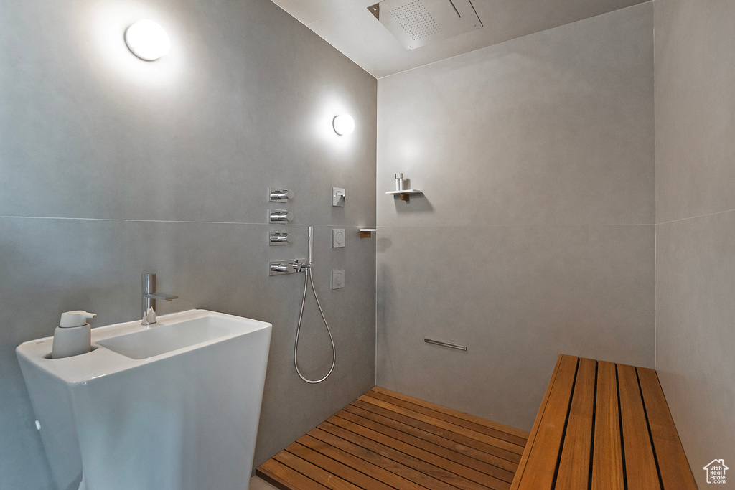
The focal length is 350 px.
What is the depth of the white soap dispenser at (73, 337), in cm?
91.8
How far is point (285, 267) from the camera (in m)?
1.790
